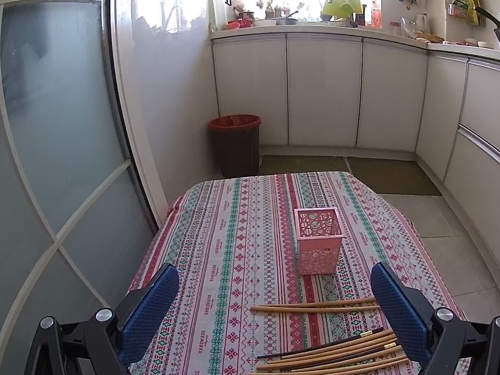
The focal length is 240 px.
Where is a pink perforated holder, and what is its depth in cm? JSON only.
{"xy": [318, 242], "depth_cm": 36.1}
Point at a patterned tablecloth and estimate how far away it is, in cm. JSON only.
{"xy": [215, 256], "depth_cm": 46.0}
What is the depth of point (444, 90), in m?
0.871
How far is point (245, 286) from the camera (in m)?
0.399
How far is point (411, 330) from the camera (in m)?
0.066
